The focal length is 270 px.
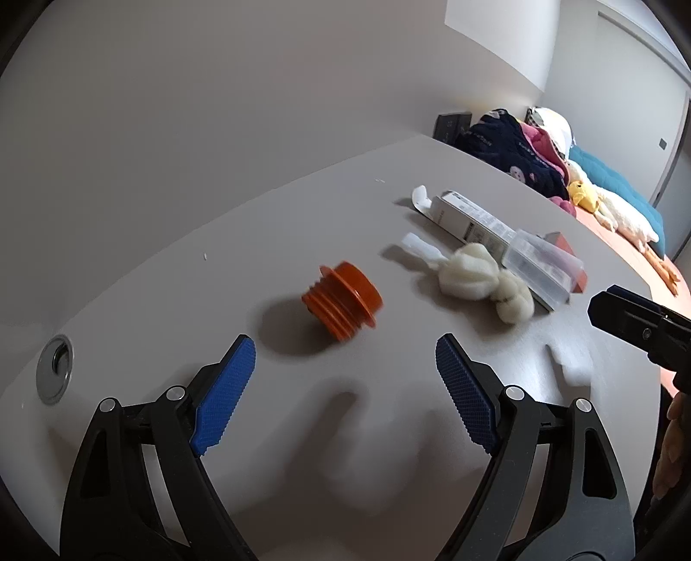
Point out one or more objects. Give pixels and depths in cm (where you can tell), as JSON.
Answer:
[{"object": "ribbed orange plastic screw cap", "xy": [343, 300], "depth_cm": 13.0}, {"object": "round metal grommet", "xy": [55, 369]}]

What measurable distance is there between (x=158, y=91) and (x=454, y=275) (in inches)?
9.50

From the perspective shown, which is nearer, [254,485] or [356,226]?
[254,485]

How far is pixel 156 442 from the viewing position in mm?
45

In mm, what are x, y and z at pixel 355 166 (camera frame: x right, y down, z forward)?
(9, -129, 299)

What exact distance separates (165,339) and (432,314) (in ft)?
0.580

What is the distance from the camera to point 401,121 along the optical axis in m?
0.342

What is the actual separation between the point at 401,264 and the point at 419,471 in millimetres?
142

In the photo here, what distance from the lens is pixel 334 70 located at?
0.208 m

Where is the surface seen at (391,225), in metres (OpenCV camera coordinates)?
(0.038, -0.043, 0.227)

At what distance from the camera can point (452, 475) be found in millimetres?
102

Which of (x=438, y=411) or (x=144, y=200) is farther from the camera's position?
(x=144, y=200)

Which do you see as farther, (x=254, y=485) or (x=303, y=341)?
(x=303, y=341)

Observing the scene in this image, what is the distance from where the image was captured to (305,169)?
0.888ft

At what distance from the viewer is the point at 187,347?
0.456 feet

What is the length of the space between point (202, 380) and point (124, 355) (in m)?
0.115

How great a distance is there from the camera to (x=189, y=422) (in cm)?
6.0

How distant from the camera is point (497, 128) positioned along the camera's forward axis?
435mm
